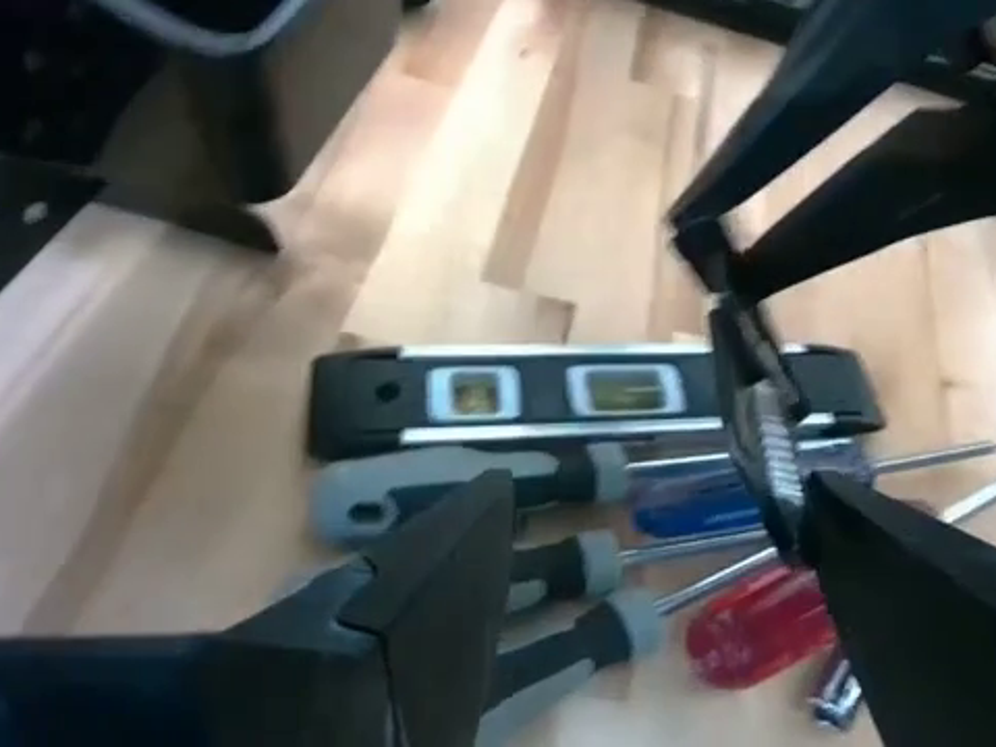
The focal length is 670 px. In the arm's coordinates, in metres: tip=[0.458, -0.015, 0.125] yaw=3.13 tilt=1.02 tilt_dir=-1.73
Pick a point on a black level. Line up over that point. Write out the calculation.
Black level: pixel (577, 391)
Where the gripper would land: (555, 663)
Offset right in the picture ≈ 0.006 m
Offset up in the picture ≈ 0.100 m
Picture right, in the arm's axes = (cos(yaw), sin(yaw)) = (cos(3.13), sin(3.13)) = (-1.000, 0.012)
Picture up, in the arm's axes = (-sin(yaw), cos(yaw)) = (-0.012, -1.000)
Move = offset right × picture right + offset up × picture up = 0.006 × (-1.000, 0.012) + 0.100 × (-0.012, -1.000) = (-0.007, -0.100) m
Target = tip + move = (0.458, -0.015) + (-0.007, -0.100) = (0.451, -0.115) m
Distance to move = √((-0.007)² + (-0.100)²) = 0.100 m
Lined up before the move (within 0.02 m)? 0.100 ≥ 0.02, so no
